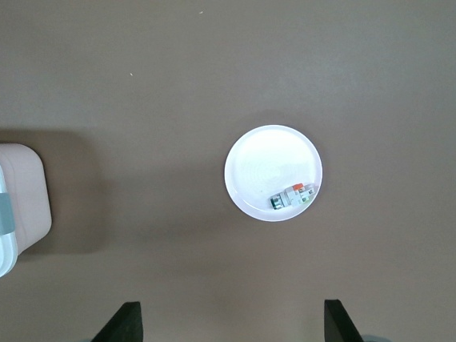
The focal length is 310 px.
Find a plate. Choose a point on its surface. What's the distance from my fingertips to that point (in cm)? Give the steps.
Where the fingertips would meet: at (233, 306), depth ≈ 16.4 cm
Plate: at (272, 159), depth ≈ 59.3 cm
Forward = object depth − fingertip depth = 59.3 − 16.4 = 42.9 cm
Right of the fingertips ≈ 4.6 cm
Down from the fingertips ≈ -12.4 cm
Distance = √(forward² + right² + down²) = √(42.9² + 4.6² + (-12.4)²) = 44.9 cm
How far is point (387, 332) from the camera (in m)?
0.68
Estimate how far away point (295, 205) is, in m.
0.59
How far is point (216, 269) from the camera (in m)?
0.66
